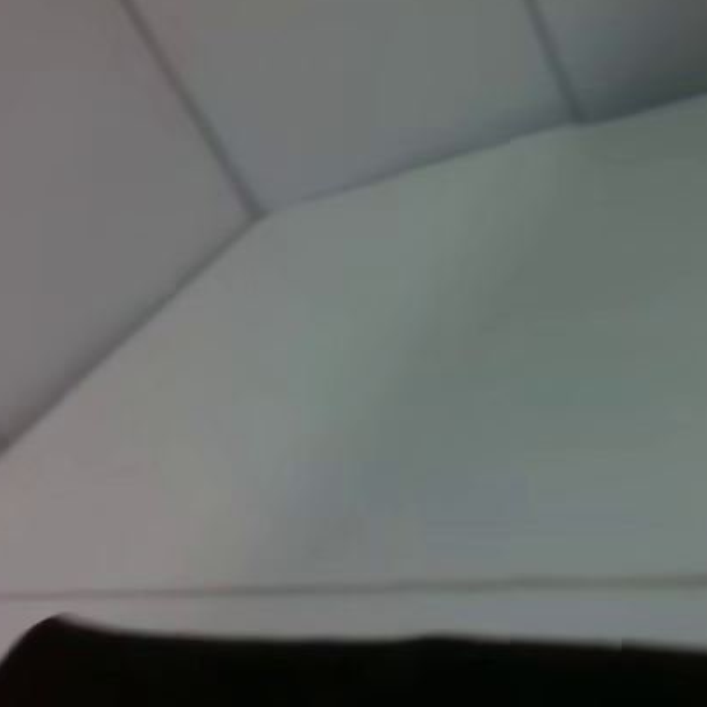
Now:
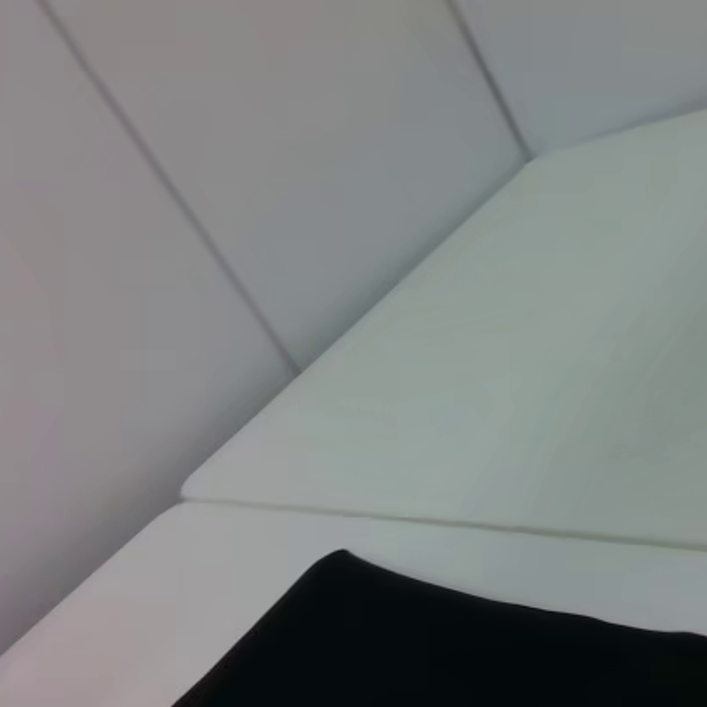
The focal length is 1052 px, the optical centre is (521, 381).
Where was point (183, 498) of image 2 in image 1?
out of view
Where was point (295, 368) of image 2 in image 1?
[1, 443]
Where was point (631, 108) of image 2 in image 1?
[359, 164]
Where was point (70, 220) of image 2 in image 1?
out of view
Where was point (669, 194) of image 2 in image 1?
[397, 243]
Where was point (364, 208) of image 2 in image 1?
[77, 270]
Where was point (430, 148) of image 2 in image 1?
[150, 207]
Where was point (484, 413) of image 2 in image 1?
[208, 470]
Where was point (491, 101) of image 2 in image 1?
[215, 159]
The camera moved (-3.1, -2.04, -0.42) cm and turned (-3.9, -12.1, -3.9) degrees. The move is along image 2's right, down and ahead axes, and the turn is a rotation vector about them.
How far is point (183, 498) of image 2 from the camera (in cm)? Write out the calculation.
Same point in image 1: out of view, so can't triangulate
Depth by eye ~ 85.2 cm
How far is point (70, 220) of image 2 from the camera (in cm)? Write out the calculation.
Same point in image 1: out of view, so can't triangulate
Depth by eye ~ 85.1 cm
